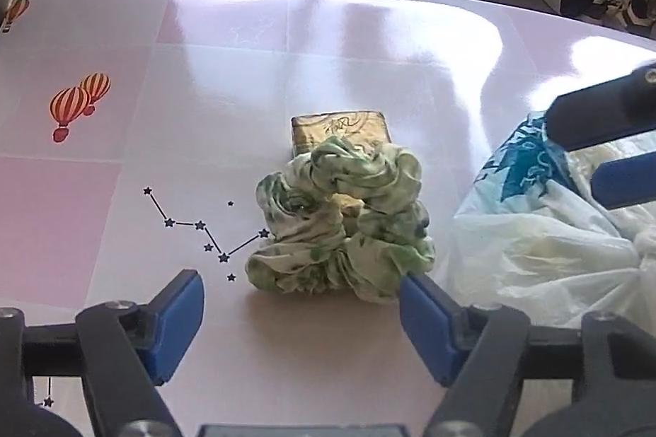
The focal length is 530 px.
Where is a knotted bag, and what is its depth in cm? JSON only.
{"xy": [630, 263], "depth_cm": 18.3}
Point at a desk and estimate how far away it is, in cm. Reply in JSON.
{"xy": [228, 44], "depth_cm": 37.5}
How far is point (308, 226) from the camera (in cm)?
23.1
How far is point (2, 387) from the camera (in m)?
0.06
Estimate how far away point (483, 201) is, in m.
0.26
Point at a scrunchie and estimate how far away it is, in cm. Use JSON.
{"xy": [343, 224], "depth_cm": 24.1}
